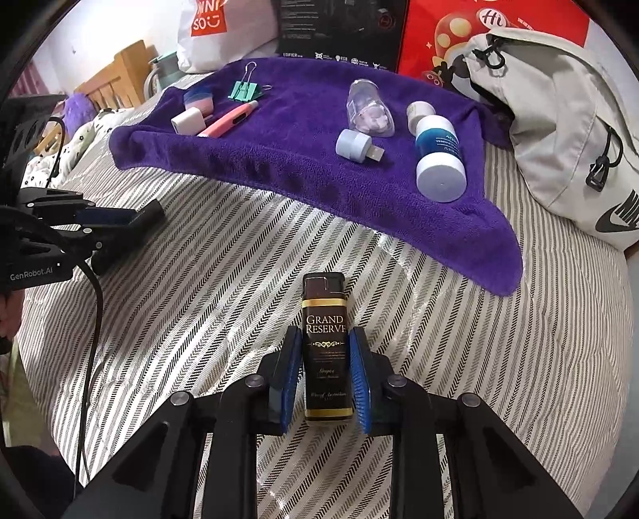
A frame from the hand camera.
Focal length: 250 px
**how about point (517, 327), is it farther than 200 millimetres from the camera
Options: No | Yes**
No

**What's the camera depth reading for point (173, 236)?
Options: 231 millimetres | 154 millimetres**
154 millimetres

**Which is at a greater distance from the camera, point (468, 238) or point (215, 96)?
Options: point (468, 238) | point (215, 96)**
point (215, 96)

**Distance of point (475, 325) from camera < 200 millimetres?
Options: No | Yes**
Yes

